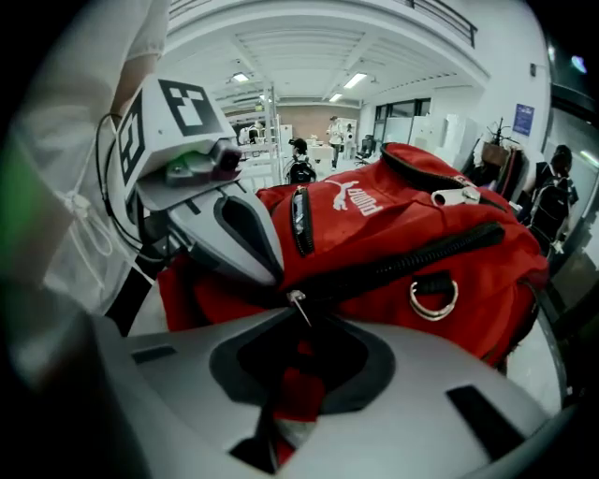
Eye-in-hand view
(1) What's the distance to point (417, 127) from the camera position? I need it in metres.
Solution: 1.948 metres.
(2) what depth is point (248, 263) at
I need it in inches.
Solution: 4.3 inches.
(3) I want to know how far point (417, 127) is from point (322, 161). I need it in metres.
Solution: 2.399 metres.
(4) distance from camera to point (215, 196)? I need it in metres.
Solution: 0.114 metres.
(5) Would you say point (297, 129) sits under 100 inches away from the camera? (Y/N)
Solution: N.
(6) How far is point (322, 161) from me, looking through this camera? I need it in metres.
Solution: 3.489 metres.
